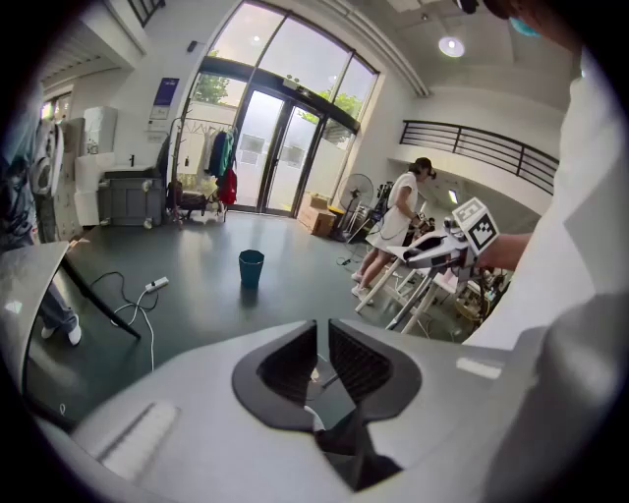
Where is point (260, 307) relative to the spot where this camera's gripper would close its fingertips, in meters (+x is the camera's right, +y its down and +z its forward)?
(-0.462, 0.405, 1.009)

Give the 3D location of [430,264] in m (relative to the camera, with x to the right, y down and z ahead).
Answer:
(0.232, 0.028, 0.256)

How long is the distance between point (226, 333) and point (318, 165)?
3.390 metres

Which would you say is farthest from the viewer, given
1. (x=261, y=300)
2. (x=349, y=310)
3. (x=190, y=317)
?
(x=349, y=310)

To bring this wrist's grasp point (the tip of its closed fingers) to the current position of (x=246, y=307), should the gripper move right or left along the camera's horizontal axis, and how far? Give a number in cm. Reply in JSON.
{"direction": "left", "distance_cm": 56.7}

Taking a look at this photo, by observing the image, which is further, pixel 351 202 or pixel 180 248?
pixel 351 202

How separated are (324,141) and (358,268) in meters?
2.767

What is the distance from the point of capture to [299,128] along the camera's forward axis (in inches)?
94.81

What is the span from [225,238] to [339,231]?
7.862 feet

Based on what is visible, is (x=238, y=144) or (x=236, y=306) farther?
(x=238, y=144)

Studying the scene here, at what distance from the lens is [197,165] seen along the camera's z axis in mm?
1786

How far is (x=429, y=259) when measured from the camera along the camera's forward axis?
0.257 meters

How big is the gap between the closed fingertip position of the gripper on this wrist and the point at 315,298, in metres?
1.376

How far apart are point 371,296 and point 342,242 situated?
6.319 feet

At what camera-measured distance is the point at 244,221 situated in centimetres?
246.0

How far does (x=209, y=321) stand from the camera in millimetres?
834

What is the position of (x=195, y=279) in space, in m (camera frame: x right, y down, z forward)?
(-1.069, 0.253, 1.074)

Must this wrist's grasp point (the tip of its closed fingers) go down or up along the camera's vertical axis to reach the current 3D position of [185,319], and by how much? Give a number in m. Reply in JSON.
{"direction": "down", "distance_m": 0.419}

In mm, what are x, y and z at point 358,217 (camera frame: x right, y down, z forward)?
(987, -793, 3403)

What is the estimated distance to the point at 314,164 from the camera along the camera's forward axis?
2982 mm

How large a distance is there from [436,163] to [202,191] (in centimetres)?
481.8

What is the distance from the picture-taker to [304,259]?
1989mm

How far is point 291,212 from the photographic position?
3322mm

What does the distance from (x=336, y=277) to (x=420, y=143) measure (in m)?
4.033

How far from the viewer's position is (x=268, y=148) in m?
2.367

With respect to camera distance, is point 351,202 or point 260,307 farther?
point 351,202

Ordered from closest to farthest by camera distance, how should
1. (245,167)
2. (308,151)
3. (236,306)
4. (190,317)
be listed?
(190,317)
(236,306)
(245,167)
(308,151)
